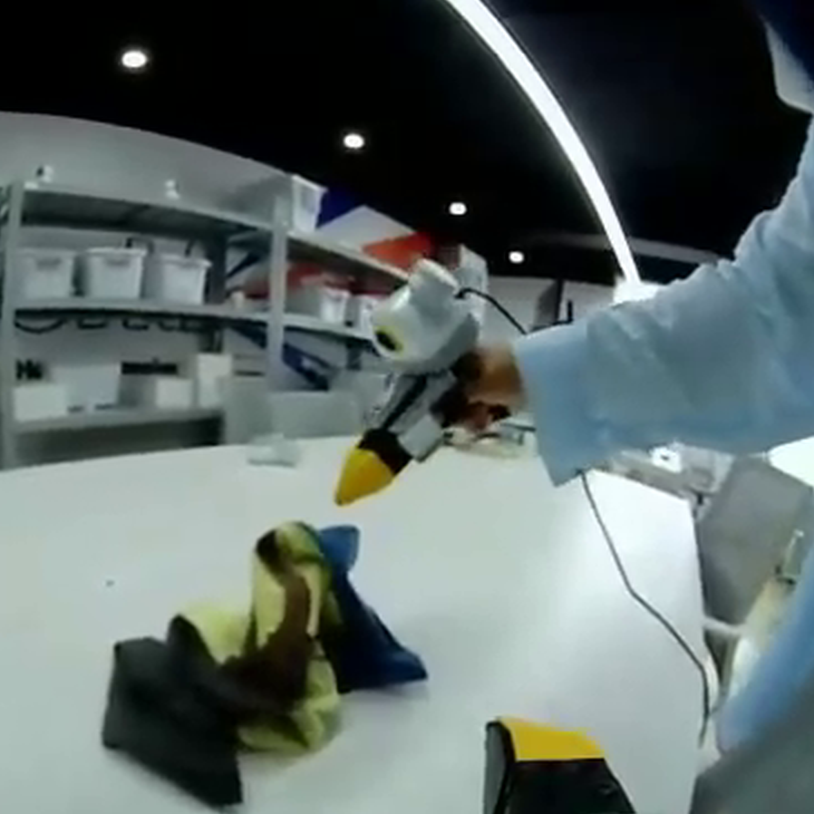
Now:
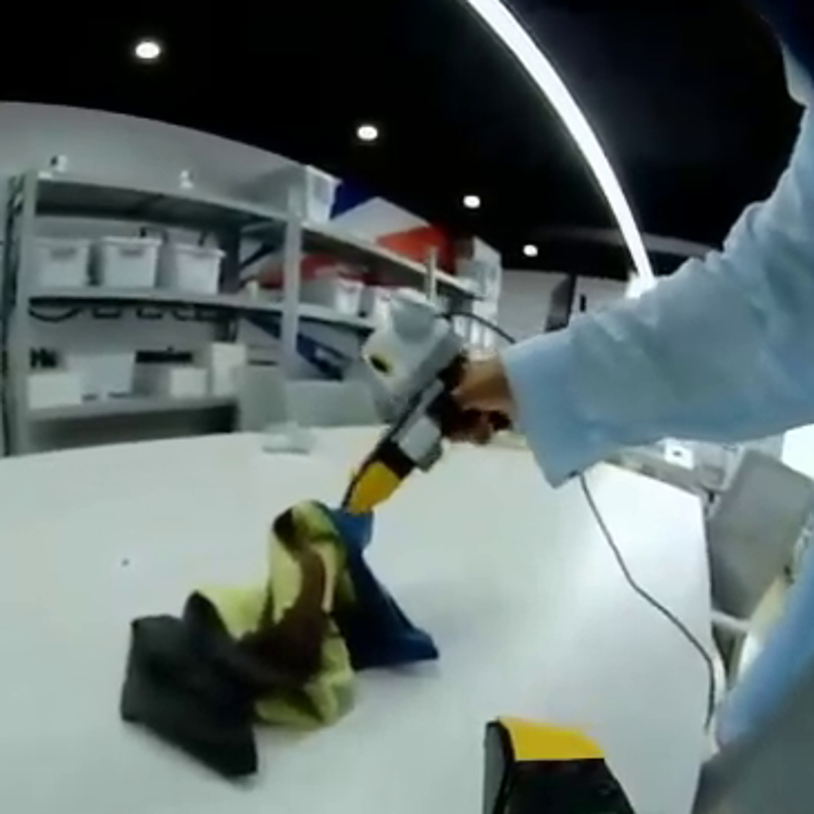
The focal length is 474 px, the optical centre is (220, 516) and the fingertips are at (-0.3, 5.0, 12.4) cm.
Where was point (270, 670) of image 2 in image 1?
[254, 695]
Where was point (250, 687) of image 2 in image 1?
[234, 714]
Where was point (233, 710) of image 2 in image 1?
[217, 734]
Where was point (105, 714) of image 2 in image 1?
[88, 741]
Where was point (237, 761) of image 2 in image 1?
[222, 790]
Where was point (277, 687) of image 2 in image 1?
[261, 713]
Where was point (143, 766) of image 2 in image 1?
[128, 793]
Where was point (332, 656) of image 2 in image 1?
[318, 680]
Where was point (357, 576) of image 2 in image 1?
[343, 597]
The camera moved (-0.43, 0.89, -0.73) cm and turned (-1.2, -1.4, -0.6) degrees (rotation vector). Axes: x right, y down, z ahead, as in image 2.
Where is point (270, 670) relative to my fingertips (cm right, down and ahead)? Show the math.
In image 1: (254, 695)
Lens distortion: too large to triangulate
Depth by eye ≈ 30.5 cm
Right of the camera ≈ 3.4 cm
Down from the camera ≈ 10.3 cm
Offset = (right, down, depth) − fingertips = (3.4, 10.3, 30.5) − (-0.3, 5.0, 12.4) = (3.7, 5.3, 18.1) cm
Between the fingers? no
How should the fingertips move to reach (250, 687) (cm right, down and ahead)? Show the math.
In image 1: (234, 714)
Lens distortion: too large to triangulate
Depth by eye ≈ 30.5 cm
Right of the camera ≈ 2.1 cm
Down from the camera ≈ 11.6 cm
Offset = (right, down, depth) − fingertips = (2.1, 11.6, 30.5) − (-0.3, 5.0, 12.4) = (2.4, 6.6, 18.1) cm
Between the fingers? no
